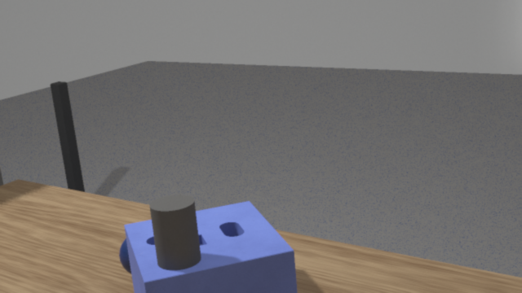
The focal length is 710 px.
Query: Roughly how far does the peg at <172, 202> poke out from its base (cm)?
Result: 4.5 cm
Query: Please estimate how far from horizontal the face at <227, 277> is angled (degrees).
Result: 90 deg
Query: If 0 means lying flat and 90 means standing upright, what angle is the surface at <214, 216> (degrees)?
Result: 0 deg
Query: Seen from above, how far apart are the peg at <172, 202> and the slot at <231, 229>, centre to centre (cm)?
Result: 6.2 cm
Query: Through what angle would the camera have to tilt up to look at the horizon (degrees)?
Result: 16 deg
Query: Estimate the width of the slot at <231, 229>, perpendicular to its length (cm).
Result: 1.6 cm
